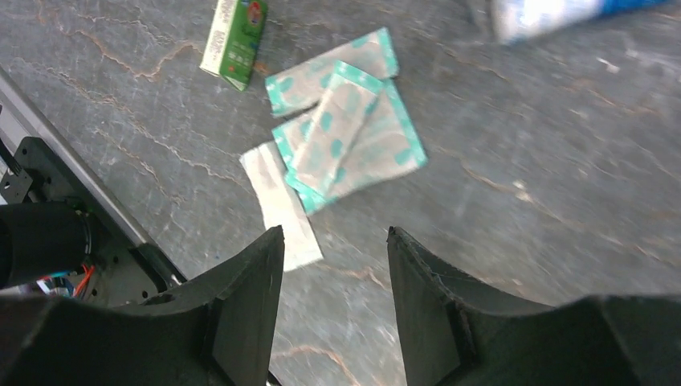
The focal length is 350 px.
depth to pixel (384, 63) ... 21.4 centimetres
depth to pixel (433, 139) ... 21.0 centimetres
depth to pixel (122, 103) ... 28.7 centimetres
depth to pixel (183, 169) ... 27.0 centimetres
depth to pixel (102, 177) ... 29.8 centimetres
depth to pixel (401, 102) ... 21.4 centimetres
